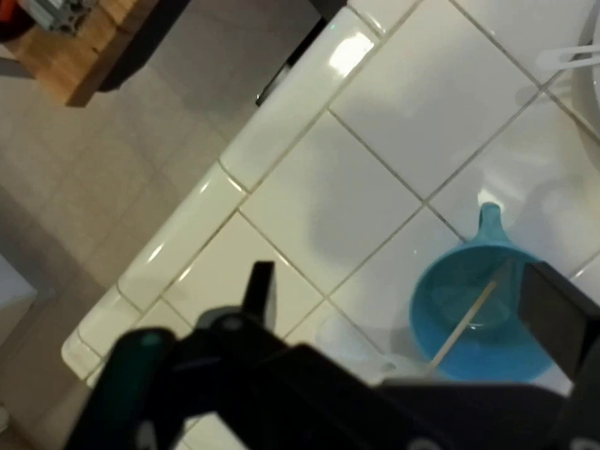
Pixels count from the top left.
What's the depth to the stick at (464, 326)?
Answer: approx. 12.3 in
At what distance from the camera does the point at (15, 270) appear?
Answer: approx. 60.8 in
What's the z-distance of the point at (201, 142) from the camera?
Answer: approx. 54.1 in
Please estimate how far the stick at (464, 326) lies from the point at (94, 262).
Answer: approx. 58.0 in
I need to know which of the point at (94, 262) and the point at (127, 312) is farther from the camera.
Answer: the point at (94, 262)
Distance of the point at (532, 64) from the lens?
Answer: approx. 12.1 in
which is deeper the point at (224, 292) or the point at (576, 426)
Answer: the point at (224, 292)
